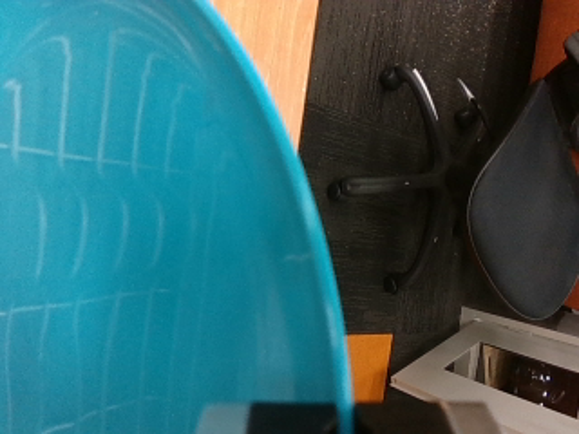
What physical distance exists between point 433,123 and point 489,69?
500 mm

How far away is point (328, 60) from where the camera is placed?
1393 millimetres

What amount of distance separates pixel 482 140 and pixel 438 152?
0.702 ft

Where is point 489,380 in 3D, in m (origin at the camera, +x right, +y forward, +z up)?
(0.623, 1.825, -0.540)

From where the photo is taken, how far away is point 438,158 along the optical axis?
1.473m

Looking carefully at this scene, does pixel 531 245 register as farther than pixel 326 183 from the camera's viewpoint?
No

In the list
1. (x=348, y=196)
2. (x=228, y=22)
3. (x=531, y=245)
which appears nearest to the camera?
(x=228, y=22)

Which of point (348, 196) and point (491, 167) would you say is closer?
point (491, 167)

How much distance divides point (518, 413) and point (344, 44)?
100.2 cm

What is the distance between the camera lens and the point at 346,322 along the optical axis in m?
1.526

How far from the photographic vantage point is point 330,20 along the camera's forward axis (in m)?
1.386

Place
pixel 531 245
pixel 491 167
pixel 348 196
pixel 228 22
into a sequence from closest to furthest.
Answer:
pixel 228 22 → pixel 491 167 → pixel 531 245 → pixel 348 196

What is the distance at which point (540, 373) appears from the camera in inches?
70.16

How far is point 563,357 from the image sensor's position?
1665 mm

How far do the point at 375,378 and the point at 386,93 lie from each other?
2.683 ft

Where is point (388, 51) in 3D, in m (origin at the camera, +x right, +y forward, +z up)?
(0.244, 1.521, 0.451)

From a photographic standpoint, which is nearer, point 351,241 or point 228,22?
point 228,22

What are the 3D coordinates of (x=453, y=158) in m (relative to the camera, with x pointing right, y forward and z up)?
(0.421, 1.515, 0.158)

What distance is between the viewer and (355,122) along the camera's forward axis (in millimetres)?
1469

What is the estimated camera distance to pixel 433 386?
1.521m

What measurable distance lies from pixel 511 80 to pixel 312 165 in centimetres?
89.5

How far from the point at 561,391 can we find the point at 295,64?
1676 mm

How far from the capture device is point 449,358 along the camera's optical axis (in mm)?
1653
